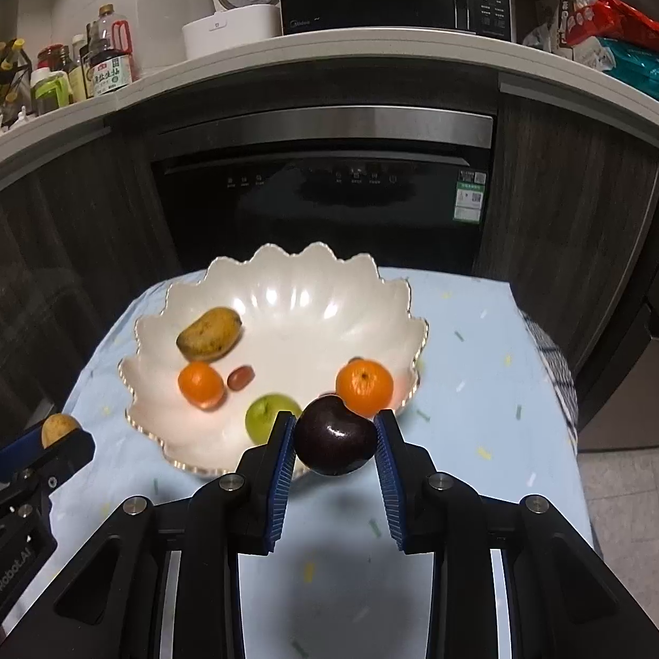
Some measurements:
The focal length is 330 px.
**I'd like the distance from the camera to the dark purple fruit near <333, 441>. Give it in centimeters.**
about 10.6 centimeters

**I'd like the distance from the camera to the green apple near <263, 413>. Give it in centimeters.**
about 24.2 centimeters

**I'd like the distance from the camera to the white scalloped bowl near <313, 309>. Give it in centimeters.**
about 37.6 centimeters

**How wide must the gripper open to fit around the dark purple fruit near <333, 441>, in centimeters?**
about 2.8 centimeters

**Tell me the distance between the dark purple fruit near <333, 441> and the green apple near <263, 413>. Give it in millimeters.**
about 149 millimeters

